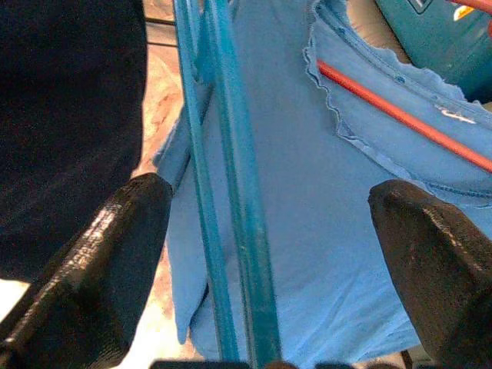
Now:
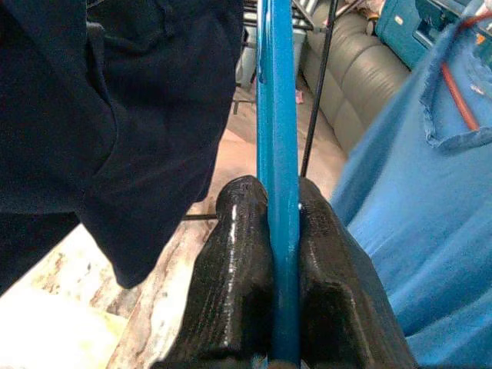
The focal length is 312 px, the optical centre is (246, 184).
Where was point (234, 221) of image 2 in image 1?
on the gripper
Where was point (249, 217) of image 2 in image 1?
on the gripper
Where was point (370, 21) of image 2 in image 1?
out of view
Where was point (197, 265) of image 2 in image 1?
on the gripper
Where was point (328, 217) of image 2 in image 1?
on the gripper
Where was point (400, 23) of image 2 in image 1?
out of view
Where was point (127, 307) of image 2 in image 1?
hidden
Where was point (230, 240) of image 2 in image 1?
on the gripper
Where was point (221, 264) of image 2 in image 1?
on the gripper
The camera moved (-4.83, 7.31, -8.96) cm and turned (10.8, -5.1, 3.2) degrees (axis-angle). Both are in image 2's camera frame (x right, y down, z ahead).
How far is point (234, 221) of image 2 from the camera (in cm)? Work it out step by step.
Same point in image 1: it moves with the camera, so can't triangulate
Depth by eye ≈ 6.9 cm
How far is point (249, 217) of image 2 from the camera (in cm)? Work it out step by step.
Same point in image 1: it moves with the camera, so can't triangulate
Depth by eye ≈ 7.0 cm
